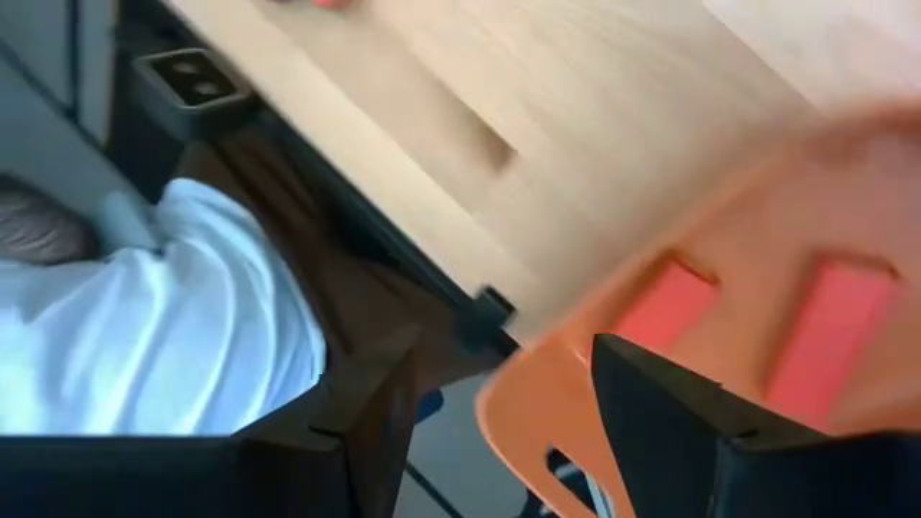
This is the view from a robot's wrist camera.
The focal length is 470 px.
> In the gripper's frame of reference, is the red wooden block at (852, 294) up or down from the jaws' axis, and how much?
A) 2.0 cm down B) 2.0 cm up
A
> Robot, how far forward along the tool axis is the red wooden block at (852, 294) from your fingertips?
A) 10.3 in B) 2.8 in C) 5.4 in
B
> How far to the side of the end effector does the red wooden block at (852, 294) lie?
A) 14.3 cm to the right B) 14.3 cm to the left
A
